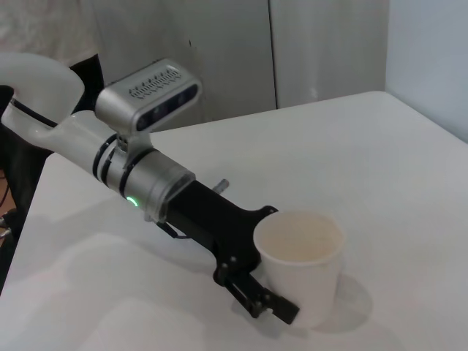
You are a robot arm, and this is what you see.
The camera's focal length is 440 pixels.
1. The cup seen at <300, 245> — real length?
about 9.7 cm
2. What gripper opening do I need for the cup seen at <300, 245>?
about 6.4 cm
